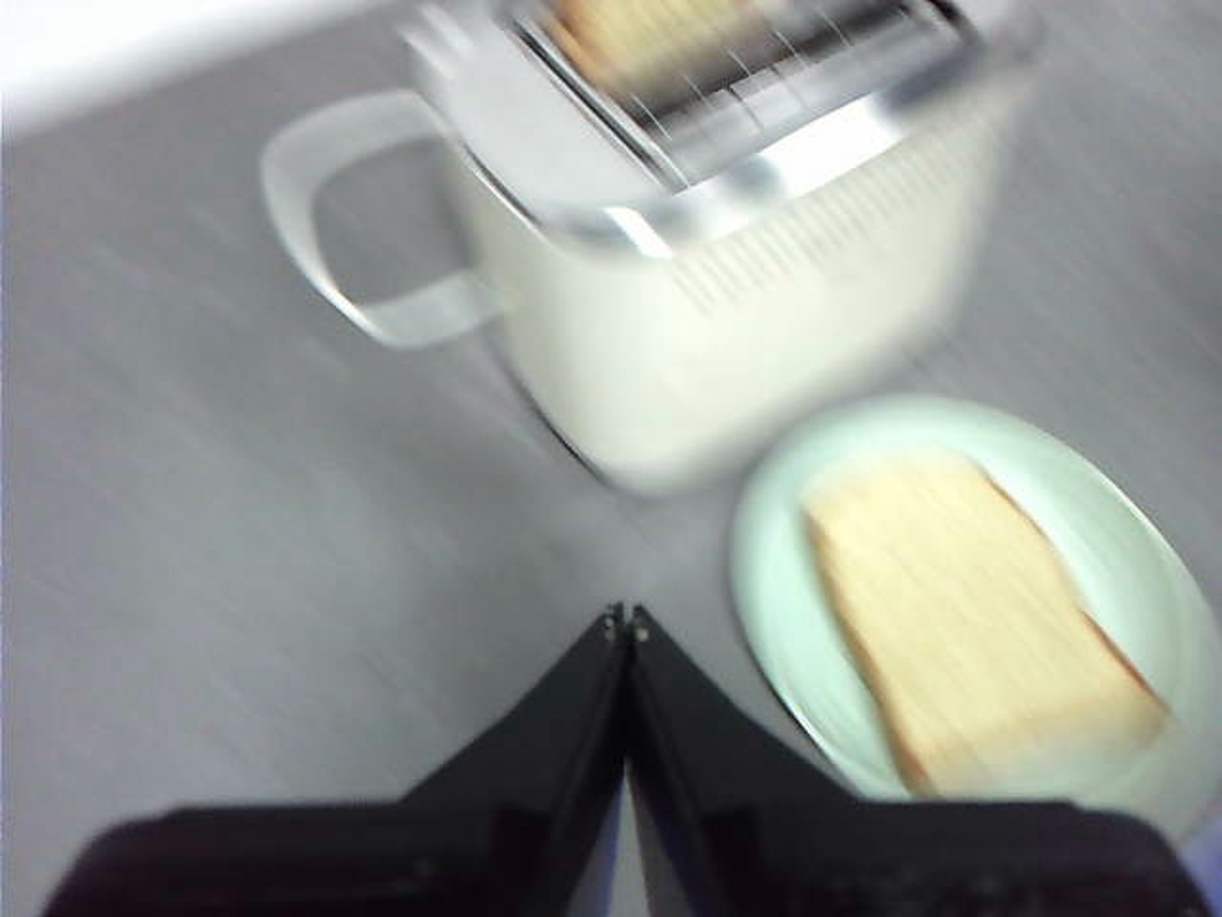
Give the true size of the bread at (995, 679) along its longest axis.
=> approximately 16.2 cm
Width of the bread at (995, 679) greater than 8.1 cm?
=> yes
